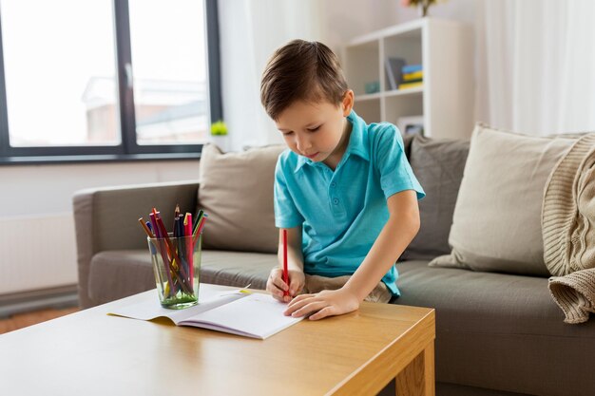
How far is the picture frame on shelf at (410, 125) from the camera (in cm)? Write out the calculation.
Endpoints: (397, 124), (424, 124)
True size ~ 16.0 cm
Size in the image = 424 - 397 = 27 px
Focal length ~ 600 px
Depth = focal length * true size / size in the image = 600 * 16.0 / 27 = 355.6 cm
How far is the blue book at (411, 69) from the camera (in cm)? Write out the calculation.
Endpoints: (401, 70), (422, 67)
True size ~ 12.1 cm
Size in the image = sqrt((422 - 401)**2 + (70 - 67)**2) = 21 px
Depth = focal length * true size / size in the image = 600 * 12.1 / 21 = 345.7 cm
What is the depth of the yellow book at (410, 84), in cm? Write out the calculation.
Endpoints: (398, 86), (422, 83)
True size ~ 13.9 cm
Size in the image = sqrt((422 - 398)**2 + (86 - 83)**2) = 24 px
Depth = focal length * true size / size in the image = 600 * 13.9 / 24 = 347.5 cm
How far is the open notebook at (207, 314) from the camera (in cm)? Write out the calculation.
Endpoints: (108, 313), (301, 319)
True size ~ 33.5 cm
Size in the image = sqrt((301 - 108)**2 + (319 - 313)**2) = 193 px
Depth = focal length * true size / size in the image = 600 * 33.5 / 193 = 104.1 cm
